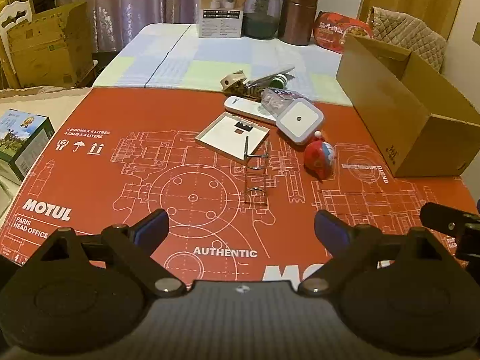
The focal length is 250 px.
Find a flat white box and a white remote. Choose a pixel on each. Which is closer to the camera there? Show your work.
Flat white box: pixel (234, 136), depth: about 40.2 cm
White remote: pixel (245, 106), depth: about 44.3 cm
Compare the depths: 40.2 < 44.3
Closer to the camera: flat white box
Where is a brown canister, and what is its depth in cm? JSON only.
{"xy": [298, 14], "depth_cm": 68.1}
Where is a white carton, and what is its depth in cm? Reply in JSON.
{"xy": [222, 6], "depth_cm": 65.0}
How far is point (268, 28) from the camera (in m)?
0.718
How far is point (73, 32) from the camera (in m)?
0.908
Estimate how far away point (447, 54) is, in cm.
80.8
